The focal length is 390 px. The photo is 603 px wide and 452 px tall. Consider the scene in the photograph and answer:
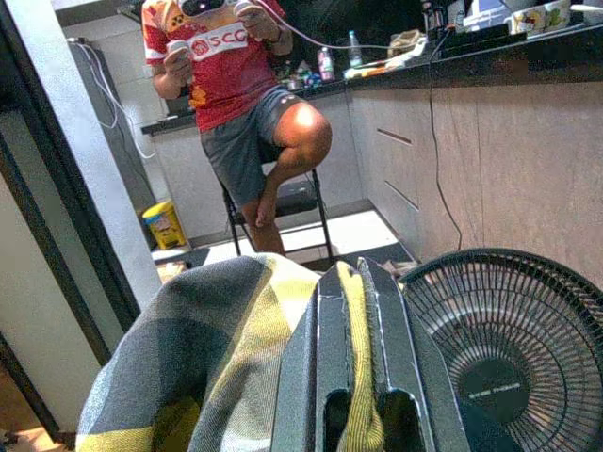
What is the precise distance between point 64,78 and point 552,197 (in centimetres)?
115.1

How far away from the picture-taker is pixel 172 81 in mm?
1234

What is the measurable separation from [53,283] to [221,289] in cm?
96.1

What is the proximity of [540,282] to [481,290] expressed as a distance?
69 mm

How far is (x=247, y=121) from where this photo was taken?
4.198 feet

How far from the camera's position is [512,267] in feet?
1.554

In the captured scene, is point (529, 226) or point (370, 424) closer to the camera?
point (370, 424)

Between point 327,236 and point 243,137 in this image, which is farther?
point 327,236

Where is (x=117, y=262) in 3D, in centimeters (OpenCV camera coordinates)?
(-51.5, 9.7, 105.5)

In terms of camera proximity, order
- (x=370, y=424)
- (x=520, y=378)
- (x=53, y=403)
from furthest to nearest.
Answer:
(x=53, y=403) → (x=520, y=378) → (x=370, y=424)

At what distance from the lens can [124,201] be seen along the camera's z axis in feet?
3.851

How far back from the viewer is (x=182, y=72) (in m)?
1.184

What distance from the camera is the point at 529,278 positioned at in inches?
18.55

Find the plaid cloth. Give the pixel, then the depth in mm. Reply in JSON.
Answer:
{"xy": [217, 348], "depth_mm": 113}

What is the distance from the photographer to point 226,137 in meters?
1.297

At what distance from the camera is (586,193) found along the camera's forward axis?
0.566 m

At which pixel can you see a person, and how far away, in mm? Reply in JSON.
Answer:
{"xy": [236, 85], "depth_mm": 1269}

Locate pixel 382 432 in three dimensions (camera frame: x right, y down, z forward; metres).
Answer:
(0.013, 0.034, 0.063)

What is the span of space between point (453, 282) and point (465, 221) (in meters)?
0.600
